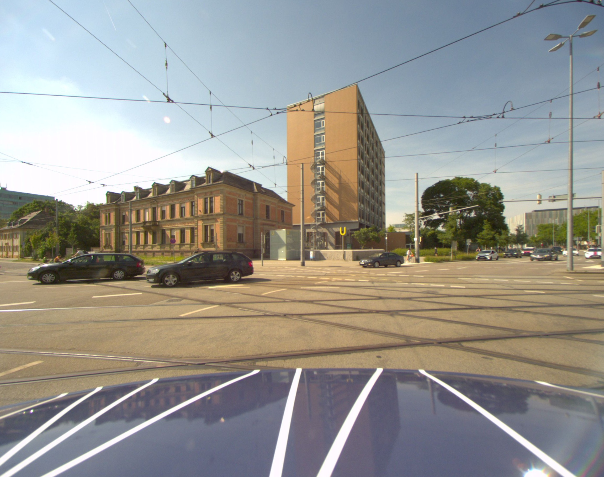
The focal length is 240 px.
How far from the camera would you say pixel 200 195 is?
36302mm

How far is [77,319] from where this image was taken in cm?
568

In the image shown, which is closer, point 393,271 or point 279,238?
point 393,271

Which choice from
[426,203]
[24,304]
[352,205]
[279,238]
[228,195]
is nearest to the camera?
[24,304]

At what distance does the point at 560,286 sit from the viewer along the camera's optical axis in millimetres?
9968

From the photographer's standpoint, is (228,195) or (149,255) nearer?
(228,195)

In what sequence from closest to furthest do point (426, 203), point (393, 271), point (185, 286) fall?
point (185, 286)
point (393, 271)
point (426, 203)

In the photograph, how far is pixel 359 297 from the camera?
8.13 m

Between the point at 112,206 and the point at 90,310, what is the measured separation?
53.5 m

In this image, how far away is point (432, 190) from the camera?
66.3 m

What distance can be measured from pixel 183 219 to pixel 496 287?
40185 millimetres

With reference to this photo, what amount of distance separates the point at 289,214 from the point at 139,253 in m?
29.6

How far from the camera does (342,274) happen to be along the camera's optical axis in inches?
592

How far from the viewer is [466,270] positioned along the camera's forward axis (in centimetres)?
1805

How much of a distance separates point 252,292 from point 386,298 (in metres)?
4.91

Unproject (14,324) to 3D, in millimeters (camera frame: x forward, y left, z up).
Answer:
(5303, 6608, -1984)

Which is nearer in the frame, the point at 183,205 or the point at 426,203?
the point at 183,205

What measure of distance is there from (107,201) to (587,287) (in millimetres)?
65991

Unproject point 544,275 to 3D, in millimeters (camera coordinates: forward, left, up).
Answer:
(14023, -14106, -2157)

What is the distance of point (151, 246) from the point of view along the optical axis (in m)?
42.8

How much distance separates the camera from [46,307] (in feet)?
22.7

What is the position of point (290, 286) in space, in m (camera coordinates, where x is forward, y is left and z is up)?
(10.57, 0.55, -2.16)

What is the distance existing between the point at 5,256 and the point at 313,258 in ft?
290
